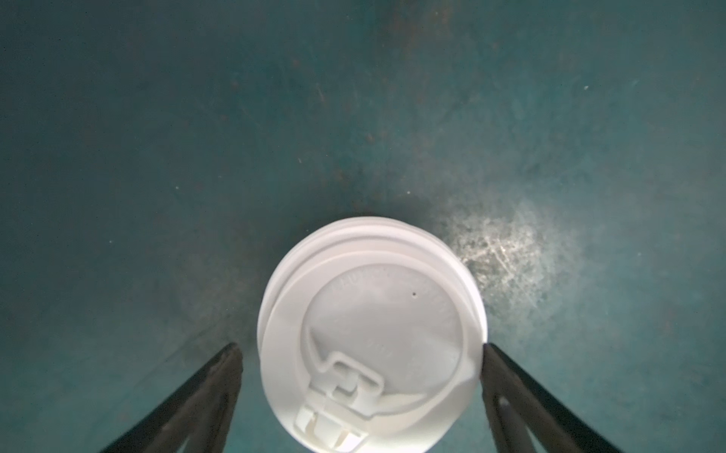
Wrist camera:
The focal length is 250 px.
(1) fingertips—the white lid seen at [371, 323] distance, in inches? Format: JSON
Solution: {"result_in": 0.8}
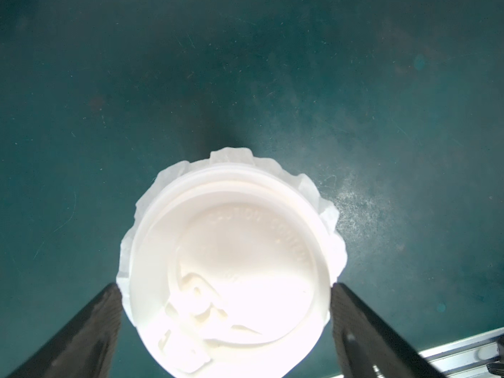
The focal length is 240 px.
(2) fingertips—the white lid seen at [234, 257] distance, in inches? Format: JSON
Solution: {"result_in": 0.7}
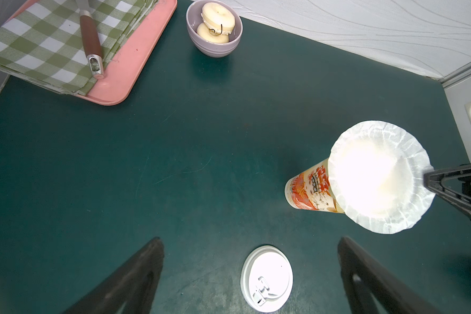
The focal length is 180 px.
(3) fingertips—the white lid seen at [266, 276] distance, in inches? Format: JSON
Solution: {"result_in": 9.7}
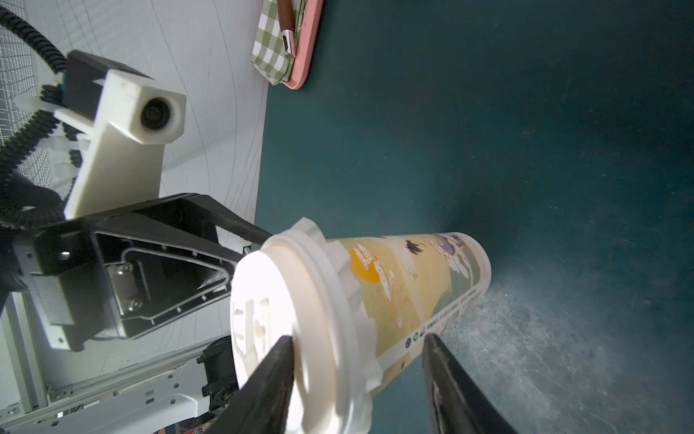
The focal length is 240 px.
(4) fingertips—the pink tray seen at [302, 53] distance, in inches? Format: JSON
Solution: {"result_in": 16.8}
